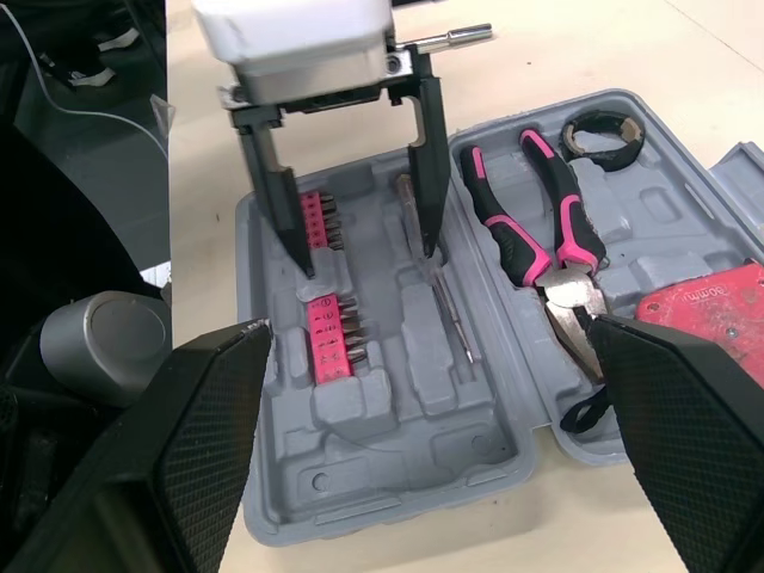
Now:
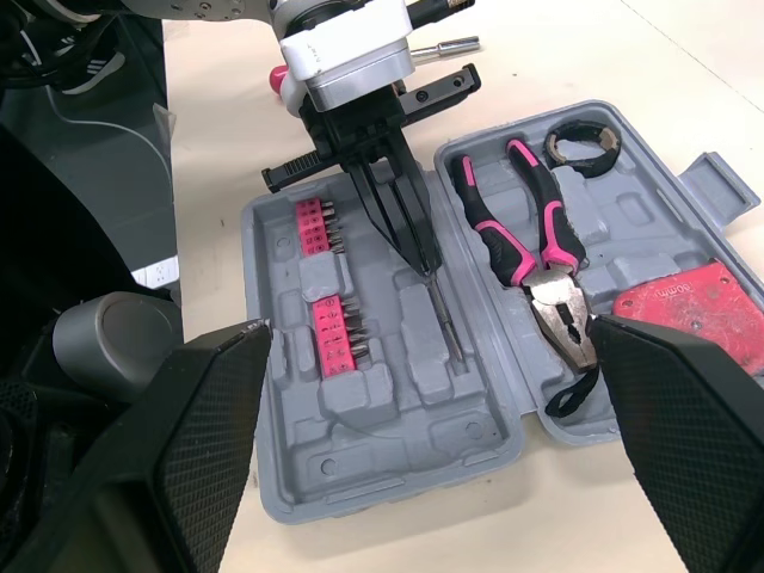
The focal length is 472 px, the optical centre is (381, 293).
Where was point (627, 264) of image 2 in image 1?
[652, 264]
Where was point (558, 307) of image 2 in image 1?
[575, 310]
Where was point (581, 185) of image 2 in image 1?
[601, 179]
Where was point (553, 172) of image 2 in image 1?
[570, 165]
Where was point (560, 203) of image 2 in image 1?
[578, 197]
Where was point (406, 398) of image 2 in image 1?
[406, 407]
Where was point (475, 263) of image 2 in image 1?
[484, 261]
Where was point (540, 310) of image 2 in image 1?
[555, 314]
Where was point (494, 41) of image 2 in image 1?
[508, 27]
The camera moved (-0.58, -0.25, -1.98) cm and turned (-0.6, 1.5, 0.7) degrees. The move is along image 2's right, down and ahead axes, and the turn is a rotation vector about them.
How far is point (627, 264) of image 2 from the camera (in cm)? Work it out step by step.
In image 1: (652, 264)
Lens distortion: small
With the camera's turn undone = (652, 264) rotated by (0.6, -1.5, -0.7) degrees = (636, 256)
Shift in x = 636 - 627 = 9 px, too small to triangulate
Depth by eye ≈ 23.9 cm
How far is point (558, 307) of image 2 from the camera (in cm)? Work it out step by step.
In image 1: (575, 310)
Lens distortion: small
With the camera's turn undone = (575, 310) rotated by (0.6, -1.5, -0.7) degrees = (561, 303)
Shift in y = 303 - 307 = -4 px, too small to triangulate
Depth by eye ≈ 23.2 cm
